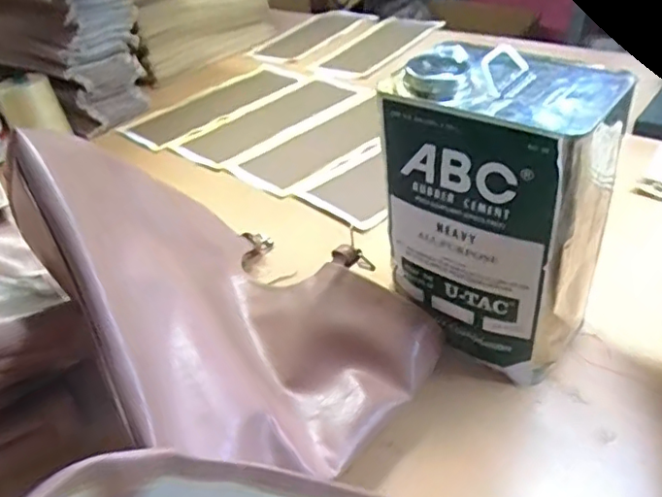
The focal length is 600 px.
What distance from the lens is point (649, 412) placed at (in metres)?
0.461

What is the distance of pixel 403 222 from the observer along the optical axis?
1.584 ft

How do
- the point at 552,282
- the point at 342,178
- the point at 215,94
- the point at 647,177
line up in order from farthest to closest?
the point at 215,94 > the point at 342,178 > the point at 647,177 > the point at 552,282

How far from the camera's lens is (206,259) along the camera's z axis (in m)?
0.583

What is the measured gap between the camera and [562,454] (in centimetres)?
44.5

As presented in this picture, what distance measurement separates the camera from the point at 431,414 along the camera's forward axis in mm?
483

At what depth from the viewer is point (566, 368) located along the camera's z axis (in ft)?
1.641

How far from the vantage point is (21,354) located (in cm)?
41.0

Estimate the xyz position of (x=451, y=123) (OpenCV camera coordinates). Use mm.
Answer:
(81, -84, 403)

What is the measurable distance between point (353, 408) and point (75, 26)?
0.708m

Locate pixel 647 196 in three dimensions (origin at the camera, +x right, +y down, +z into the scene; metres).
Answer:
(0.365, -0.060, 0.692)

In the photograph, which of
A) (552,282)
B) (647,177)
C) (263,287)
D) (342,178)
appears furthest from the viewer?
(342,178)

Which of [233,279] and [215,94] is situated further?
[215,94]

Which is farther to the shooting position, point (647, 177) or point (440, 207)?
point (647, 177)

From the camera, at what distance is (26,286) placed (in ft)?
1.677

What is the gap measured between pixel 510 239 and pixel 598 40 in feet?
7.079

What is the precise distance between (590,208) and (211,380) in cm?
29.1

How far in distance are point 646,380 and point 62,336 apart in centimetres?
44.9

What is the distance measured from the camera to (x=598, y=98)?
0.395 meters

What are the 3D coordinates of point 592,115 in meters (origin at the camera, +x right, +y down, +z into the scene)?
(0.164, -0.084, 0.377)

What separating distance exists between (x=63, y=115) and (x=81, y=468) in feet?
3.058
